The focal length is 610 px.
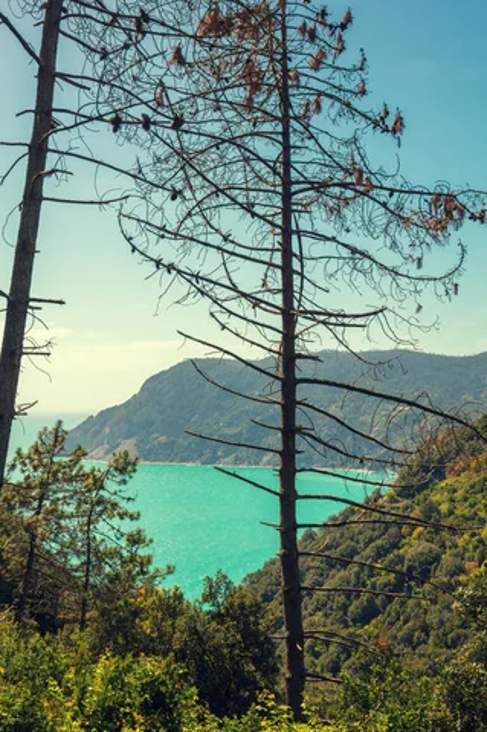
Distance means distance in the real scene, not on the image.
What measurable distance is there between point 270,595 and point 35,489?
152 ft

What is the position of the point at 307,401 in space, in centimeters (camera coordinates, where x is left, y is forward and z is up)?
(-65, 619, -36)

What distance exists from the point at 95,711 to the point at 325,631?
263cm

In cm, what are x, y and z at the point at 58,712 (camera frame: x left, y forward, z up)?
(165, 529, -310)

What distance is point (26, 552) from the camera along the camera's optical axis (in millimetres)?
16372

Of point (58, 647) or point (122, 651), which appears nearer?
point (58, 647)

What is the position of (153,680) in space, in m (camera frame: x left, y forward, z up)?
(1.11, 7.37, -3.90)

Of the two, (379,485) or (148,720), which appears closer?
(379,485)

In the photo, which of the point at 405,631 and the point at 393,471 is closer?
the point at 393,471

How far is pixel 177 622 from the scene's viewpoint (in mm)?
15932

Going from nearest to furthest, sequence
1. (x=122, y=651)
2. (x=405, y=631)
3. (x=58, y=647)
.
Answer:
(x=58, y=647) → (x=122, y=651) → (x=405, y=631)

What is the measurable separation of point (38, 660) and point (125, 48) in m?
5.59

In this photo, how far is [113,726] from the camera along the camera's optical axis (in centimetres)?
620

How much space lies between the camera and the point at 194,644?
15152mm

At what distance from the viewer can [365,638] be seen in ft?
27.0

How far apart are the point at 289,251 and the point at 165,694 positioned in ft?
18.2

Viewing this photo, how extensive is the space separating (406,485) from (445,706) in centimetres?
242

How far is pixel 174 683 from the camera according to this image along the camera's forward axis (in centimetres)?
768

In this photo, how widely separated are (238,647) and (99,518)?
5.59 m

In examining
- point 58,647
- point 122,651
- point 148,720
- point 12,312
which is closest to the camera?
point 12,312

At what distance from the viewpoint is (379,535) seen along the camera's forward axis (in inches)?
2745

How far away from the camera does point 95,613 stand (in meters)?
17.3

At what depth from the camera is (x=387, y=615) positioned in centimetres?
6051
